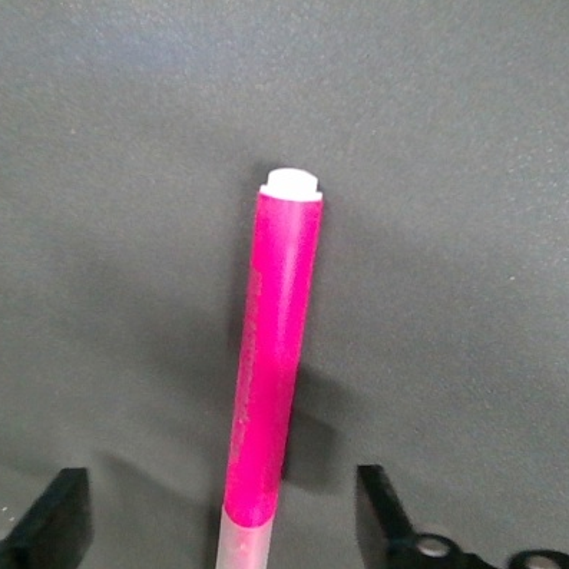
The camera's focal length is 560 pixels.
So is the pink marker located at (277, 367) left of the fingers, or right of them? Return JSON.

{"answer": "right"}

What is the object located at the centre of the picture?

It is a marker pen.

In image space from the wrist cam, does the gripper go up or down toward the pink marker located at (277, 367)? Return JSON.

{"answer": "up"}

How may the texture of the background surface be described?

The surface is plain grey with a fine, speckled grain.

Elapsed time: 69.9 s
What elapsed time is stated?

69.9 s

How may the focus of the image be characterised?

Slightly soft and blurry.

